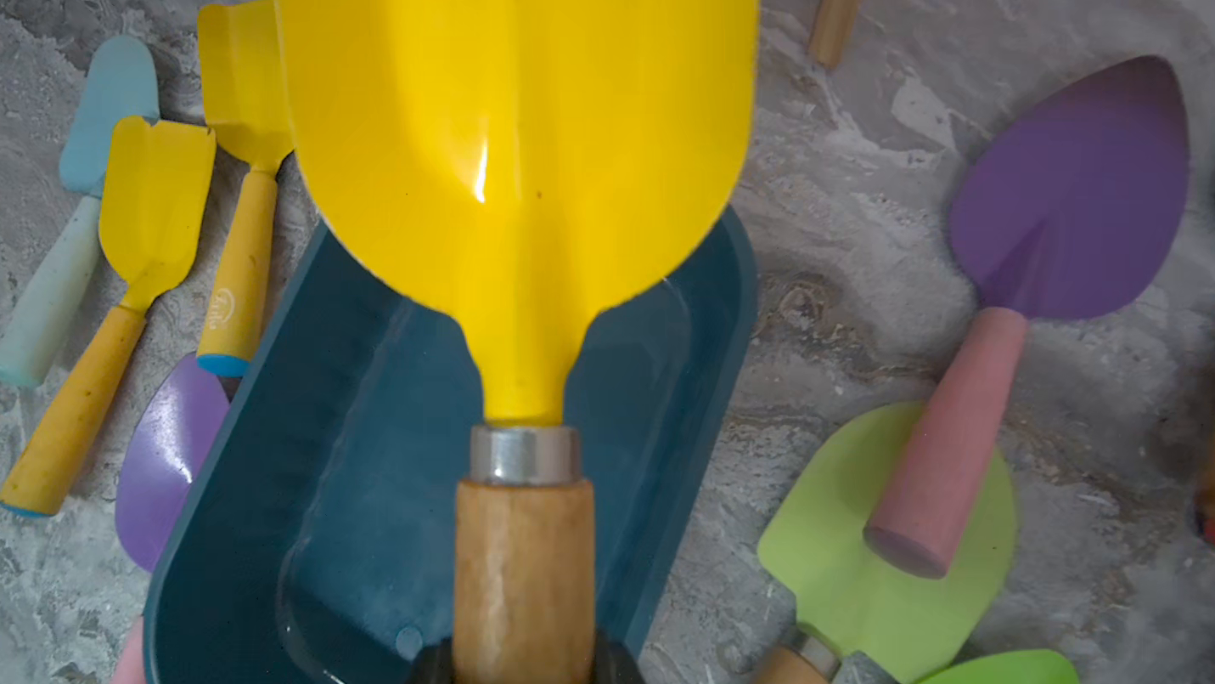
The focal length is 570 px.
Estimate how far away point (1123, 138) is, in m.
0.227
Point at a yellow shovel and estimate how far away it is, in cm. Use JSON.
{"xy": [159, 170], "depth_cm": 31.2}
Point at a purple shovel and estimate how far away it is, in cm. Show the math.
Position in the image: (1065, 216)
Edges: (908, 443), (1171, 68)
Size in the image = √((1171 − 908)² + (443 − 68)²) = 458 px
Physical size ≈ 17.7 cm
Distance = focal length × physical size ÷ size in the image = 570 × 17.7 ÷ 458 = 22.0 cm
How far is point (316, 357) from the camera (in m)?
0.245
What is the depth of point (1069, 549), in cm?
21.2
